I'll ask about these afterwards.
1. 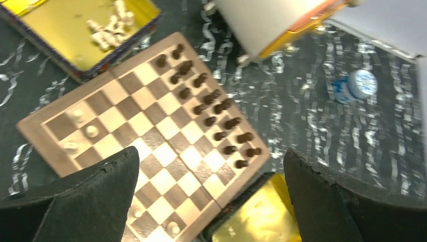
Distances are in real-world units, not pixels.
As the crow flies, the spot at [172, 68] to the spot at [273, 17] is 183 millimeters.
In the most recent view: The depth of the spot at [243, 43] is 432 millimeters.
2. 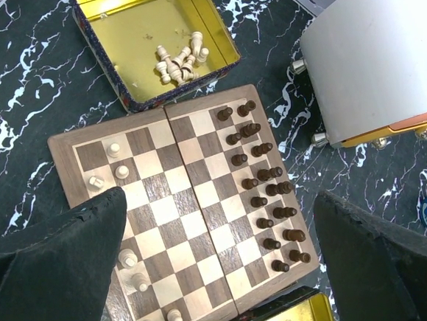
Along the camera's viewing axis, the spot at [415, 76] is 323 millimeters out.
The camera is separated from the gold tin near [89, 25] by 380 millimeters.
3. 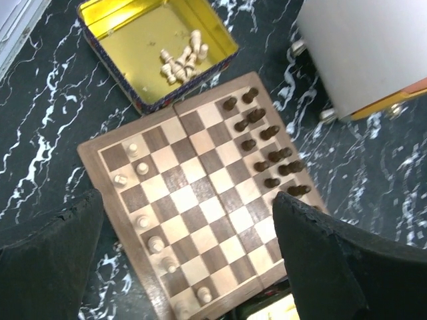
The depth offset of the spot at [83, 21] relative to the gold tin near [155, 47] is -68 millimeters.
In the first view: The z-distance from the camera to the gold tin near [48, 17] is 380 millimeters.
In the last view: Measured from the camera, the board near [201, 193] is 402 millimeters away.
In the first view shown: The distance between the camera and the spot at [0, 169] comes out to 322 millimeters.
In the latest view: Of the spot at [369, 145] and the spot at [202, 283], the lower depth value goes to the spot at [202, 283].
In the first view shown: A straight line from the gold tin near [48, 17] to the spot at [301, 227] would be 454 millimeters long.
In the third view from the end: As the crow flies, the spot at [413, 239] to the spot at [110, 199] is 106 millimeters.
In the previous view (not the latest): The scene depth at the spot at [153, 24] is 457 millimeters.
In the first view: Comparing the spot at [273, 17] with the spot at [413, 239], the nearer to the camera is the spot at [413, 239].
